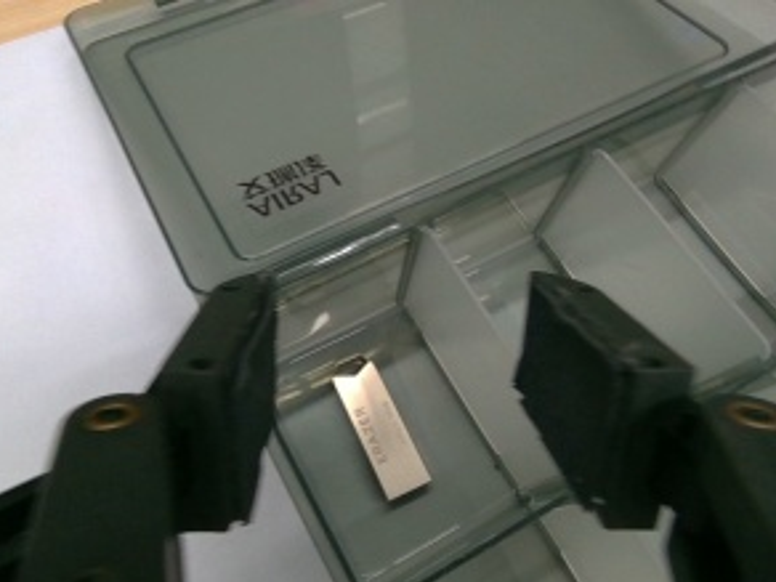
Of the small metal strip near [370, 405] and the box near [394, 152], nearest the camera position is the small metal strip.
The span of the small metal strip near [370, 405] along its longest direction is 3.6 cm.
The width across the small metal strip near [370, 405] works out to 1.2 cm.
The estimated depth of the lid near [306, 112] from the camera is 18.7 cm.
